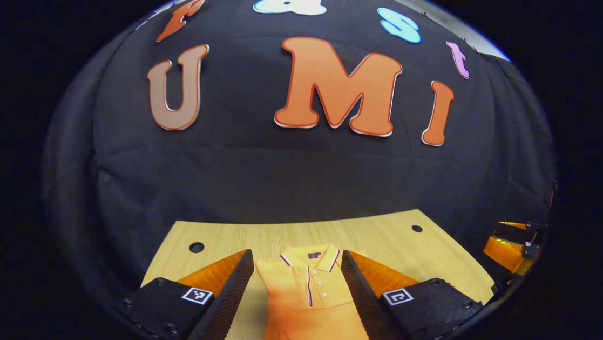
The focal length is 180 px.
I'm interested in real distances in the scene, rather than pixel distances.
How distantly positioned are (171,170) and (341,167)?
21.34 inches

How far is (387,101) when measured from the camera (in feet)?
1.392

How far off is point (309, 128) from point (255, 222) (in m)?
0.406

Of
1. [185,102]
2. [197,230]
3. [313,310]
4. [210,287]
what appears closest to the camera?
[210,287]

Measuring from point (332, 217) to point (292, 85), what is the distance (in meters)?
0.518

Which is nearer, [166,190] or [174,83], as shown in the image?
[174,83]

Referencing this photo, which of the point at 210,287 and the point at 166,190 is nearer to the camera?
the point at 210,287

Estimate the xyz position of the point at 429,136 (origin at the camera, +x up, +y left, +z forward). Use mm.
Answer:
(151, -480, 506)

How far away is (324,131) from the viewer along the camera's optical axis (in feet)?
1.507

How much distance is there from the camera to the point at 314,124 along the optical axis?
440mm

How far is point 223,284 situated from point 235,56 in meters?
0.499

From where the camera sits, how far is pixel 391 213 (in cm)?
68.7

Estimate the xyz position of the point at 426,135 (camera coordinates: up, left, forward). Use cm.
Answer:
(14.9, -45.6, 50.2)

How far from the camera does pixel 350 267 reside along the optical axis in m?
0.121

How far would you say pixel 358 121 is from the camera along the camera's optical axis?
0.448 meters

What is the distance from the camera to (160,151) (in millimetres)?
389

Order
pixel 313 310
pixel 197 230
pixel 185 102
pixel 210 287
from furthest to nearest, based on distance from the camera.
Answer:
pixel 197 230
pixel 185 102
pixel 313 310
pixel 210 287

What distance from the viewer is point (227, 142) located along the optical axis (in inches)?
17.24

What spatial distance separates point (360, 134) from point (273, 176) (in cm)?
29.3

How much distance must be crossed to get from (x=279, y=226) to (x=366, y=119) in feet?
1.594

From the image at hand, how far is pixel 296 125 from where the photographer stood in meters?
0.433

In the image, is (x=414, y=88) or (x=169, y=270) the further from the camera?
(x=414, y=88)

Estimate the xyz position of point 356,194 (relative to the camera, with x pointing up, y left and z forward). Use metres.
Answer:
(-0.099, -0.197, 0.588)
